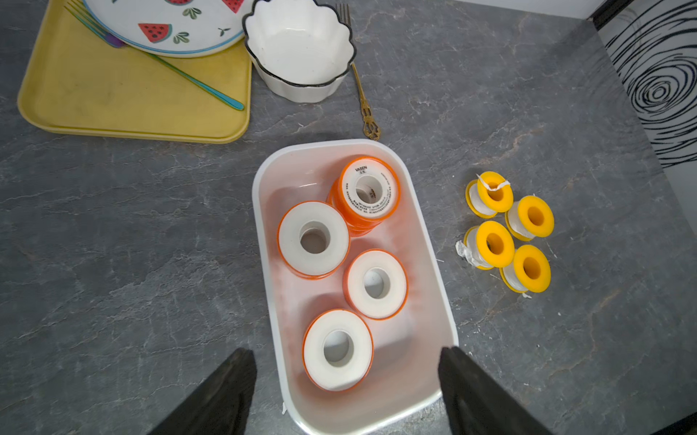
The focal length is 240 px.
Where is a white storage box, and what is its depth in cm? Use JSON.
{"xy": [430, 260], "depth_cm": 24.5}
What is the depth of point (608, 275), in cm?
37.8
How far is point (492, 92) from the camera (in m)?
0.43
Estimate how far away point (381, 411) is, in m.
0.21
